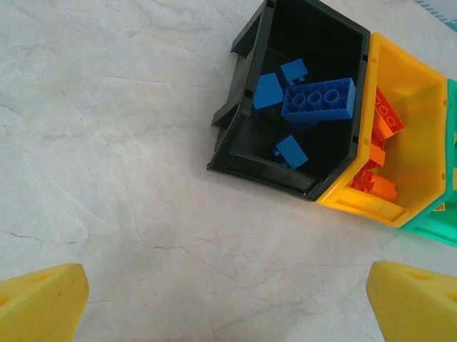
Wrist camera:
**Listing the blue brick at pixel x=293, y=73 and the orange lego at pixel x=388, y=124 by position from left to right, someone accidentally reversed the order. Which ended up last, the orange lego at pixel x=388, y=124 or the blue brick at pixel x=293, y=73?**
The blue brick.

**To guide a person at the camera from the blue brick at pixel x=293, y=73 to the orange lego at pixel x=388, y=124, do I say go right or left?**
Right.

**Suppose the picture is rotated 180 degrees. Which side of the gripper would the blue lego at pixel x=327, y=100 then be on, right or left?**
Left.

